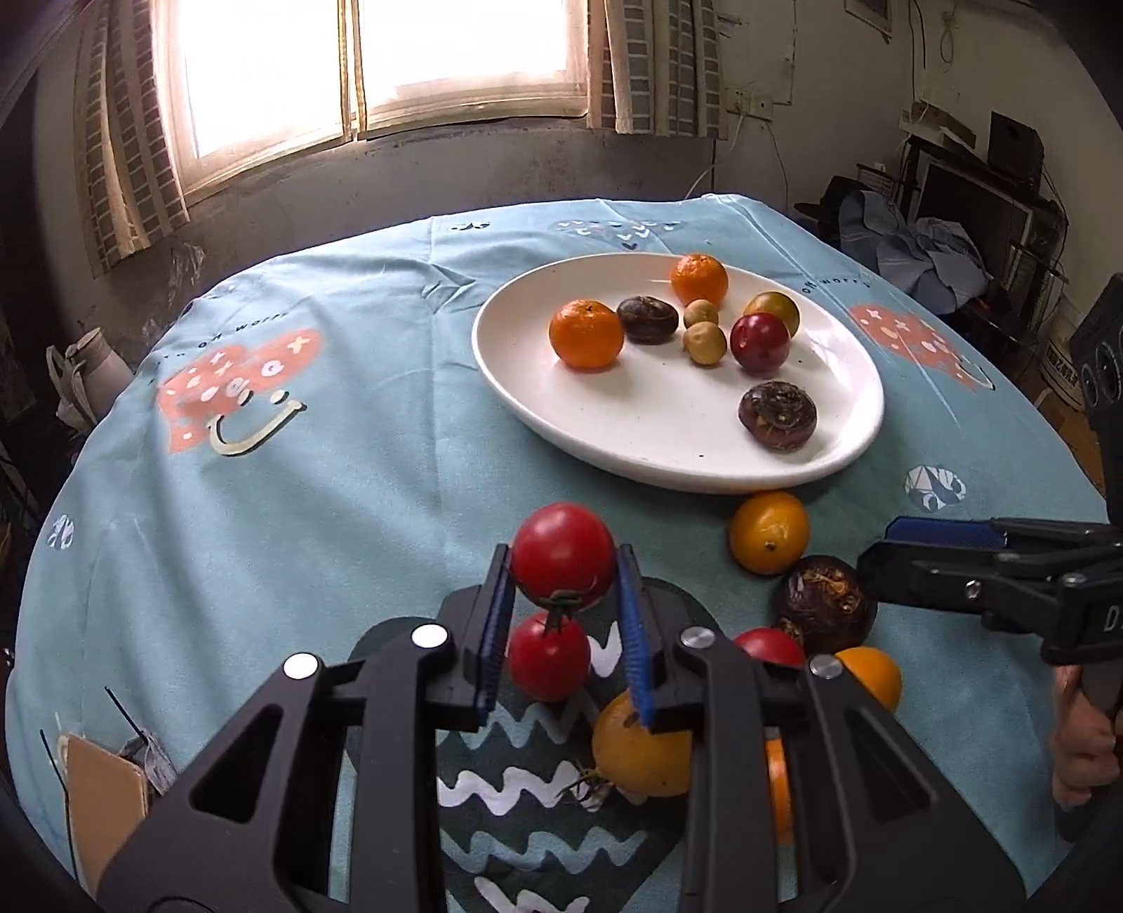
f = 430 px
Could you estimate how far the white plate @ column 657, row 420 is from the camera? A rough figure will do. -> 22 cm
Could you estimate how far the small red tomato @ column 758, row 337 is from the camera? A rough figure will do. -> 24 cm
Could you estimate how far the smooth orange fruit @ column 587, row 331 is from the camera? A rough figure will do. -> 24 cm
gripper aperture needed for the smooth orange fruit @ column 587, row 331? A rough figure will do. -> 4 cm
